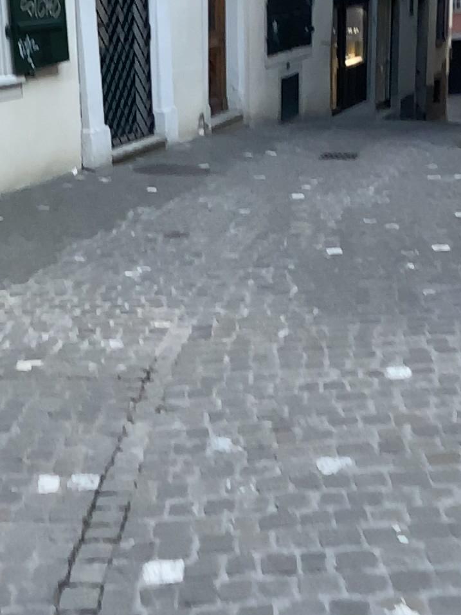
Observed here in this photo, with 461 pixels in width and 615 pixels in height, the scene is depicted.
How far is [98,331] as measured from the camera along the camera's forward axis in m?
4.57

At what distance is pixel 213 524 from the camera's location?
2.85 metres

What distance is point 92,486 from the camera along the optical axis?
10.2 ft

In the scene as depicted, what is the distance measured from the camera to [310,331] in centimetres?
441

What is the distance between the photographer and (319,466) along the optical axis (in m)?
3.14

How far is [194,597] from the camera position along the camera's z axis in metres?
2.51

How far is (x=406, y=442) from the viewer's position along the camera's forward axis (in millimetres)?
3253
